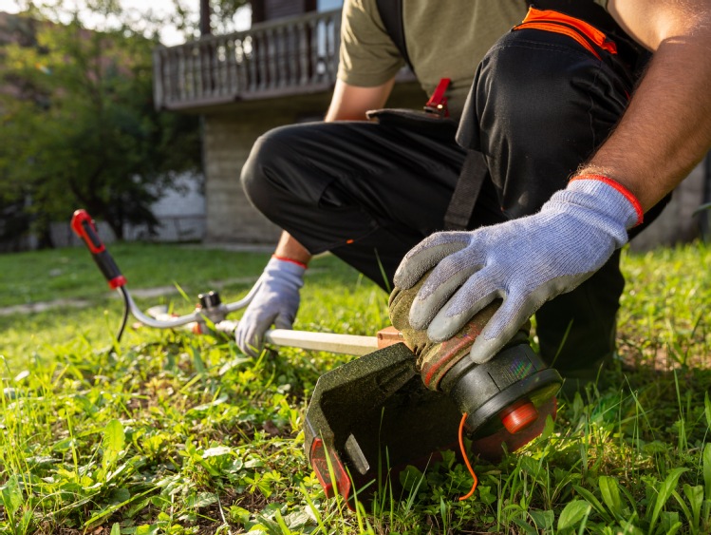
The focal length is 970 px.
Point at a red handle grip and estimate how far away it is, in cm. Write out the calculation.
Location: (97, 248)
Endpoints: (75, 212), (119, 286)
Apparent span = sqrt((119 - 75)^2 + (286 - 212)^2) = 86 px
True span: about 14.3 cm
Depth = focal length * true span / apparent span = 970 * 14.3 / 86 = 161.3 cm
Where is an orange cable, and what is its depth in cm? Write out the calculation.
Location: (466, 459)
Endpoints: (461, 415), (471, 495)
Apparent span = sqrt((471 - 461)^2 + (495 - 415)^2) = 81 px
True span: about 7.6 cm
Depth = focal length * true span / apparent span = 970 * 7.6 / 81 = 91.0 cm
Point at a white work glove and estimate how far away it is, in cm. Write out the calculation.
Location: (517, 262)
Endpoints: (409, 317), (637, 201)
Apparent span = sqrt((637 - 409)^2 + (317 - 201)^2) = 256 px
True span: about 23.9 cm
Depth = focal length * true span / apparent span = 970 * 23.9 / 256 = 90.6 cm
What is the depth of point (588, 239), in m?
0.914
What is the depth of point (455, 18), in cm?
133.2
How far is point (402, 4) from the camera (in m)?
1.385
